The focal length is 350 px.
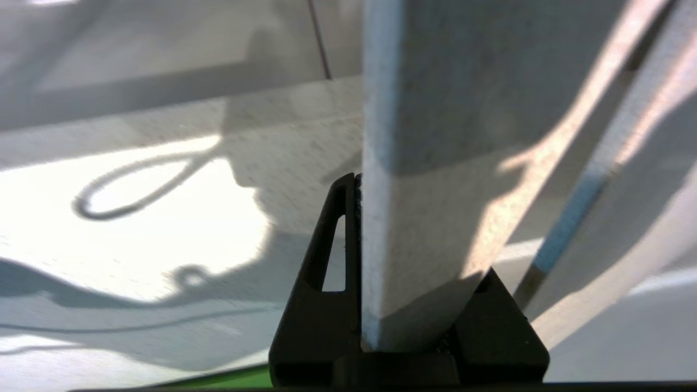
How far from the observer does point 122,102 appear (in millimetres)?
272

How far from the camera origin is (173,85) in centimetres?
27.0
